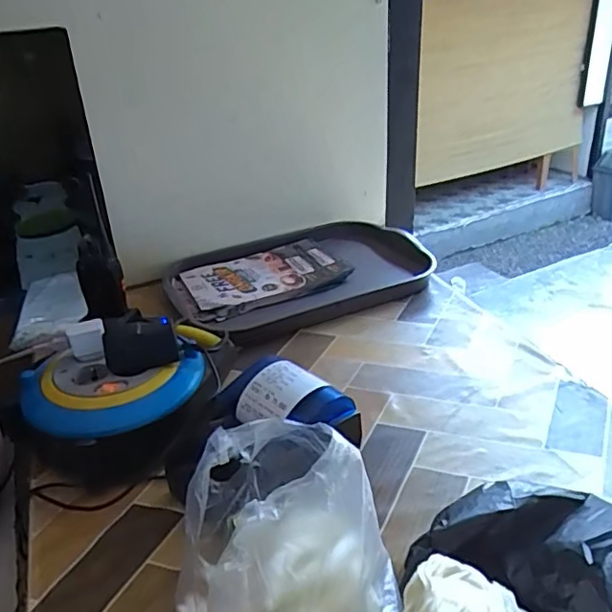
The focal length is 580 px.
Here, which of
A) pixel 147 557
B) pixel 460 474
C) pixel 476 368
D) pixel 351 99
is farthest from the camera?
pixel 351 99

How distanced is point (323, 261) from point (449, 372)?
1.047 ft

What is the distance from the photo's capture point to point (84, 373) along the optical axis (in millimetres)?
599

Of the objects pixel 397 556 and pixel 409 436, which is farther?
pixel 409 436

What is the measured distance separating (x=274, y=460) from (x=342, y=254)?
1.931 ft

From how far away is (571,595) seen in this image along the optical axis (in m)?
0.39

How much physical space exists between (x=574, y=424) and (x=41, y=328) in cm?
65.8

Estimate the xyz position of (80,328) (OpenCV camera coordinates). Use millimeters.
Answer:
(-234, 24, 600)

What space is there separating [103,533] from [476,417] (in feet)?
1.27

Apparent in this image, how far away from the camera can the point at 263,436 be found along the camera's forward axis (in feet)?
1.41

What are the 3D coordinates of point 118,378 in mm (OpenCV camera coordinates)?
(-186, 72, 574)

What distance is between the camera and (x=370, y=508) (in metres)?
0.41

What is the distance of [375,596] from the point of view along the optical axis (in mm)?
414

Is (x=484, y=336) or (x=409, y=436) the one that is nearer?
(x=409, y=436)

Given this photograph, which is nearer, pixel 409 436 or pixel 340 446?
pixel 340 446

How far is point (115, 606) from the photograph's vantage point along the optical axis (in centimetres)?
46.5

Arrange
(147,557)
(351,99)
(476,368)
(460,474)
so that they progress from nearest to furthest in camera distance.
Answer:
(147,557) < (460,474) < (476,368) < (351,99)

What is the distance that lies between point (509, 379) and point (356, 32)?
2.046 ft

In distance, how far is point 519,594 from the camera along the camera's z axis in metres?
0.42

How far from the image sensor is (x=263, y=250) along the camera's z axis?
3.332 ft

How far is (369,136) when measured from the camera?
3.542ft

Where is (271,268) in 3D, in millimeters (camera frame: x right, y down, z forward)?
(-56, -61, 937)

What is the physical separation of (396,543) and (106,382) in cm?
30.8
